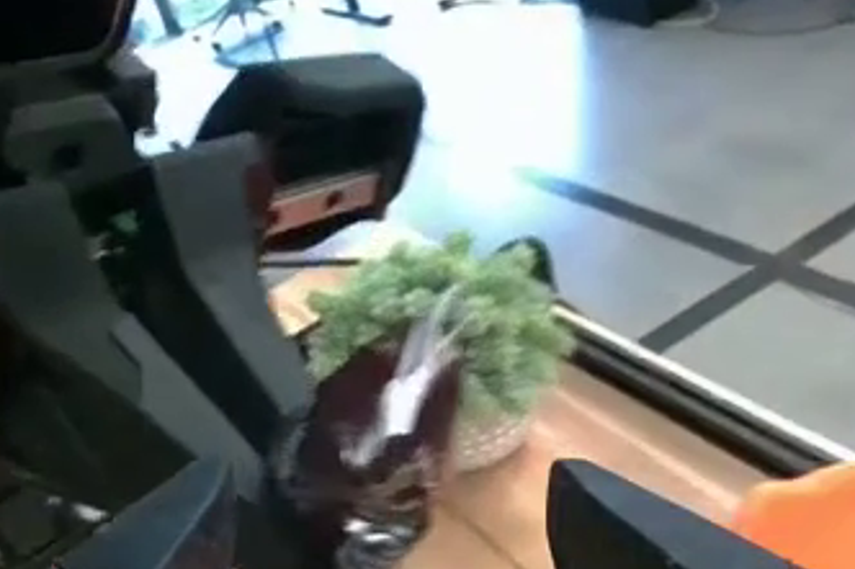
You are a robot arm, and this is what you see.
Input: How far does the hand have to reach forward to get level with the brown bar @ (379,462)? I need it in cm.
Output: 0.6 centimetres
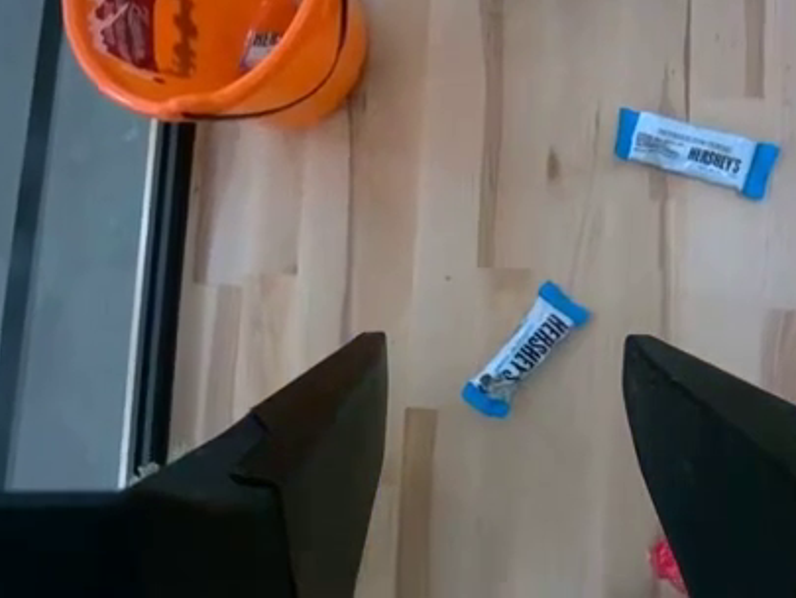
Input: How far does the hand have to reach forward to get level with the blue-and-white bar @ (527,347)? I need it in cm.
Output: 25.4 centimetres
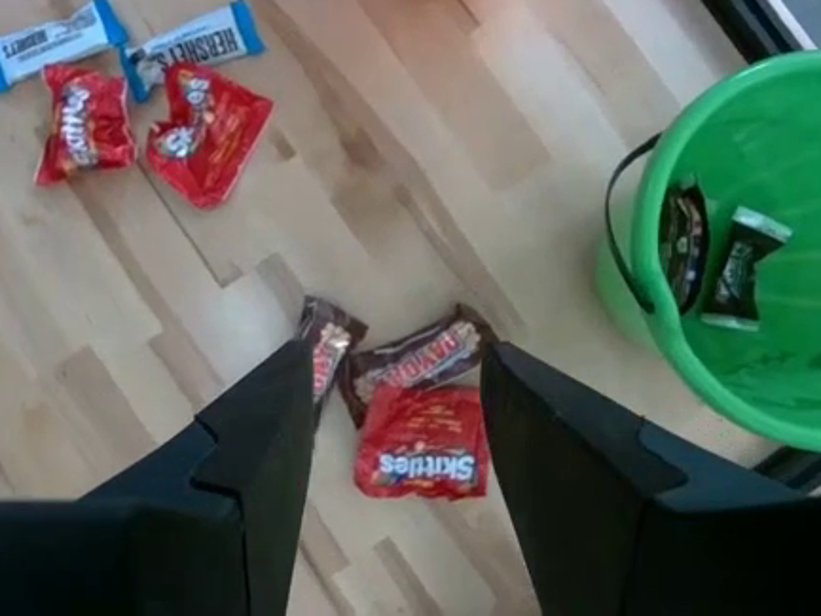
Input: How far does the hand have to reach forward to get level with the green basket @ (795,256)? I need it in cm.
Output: 24.3 centimetres
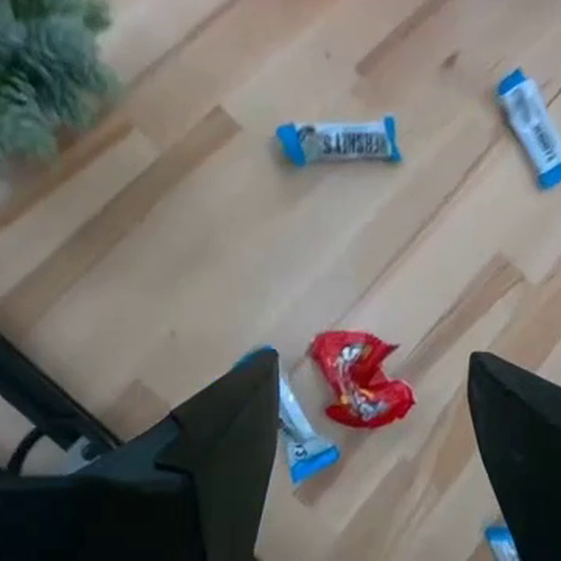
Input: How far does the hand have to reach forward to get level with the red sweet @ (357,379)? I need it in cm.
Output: 19.9 centimetres
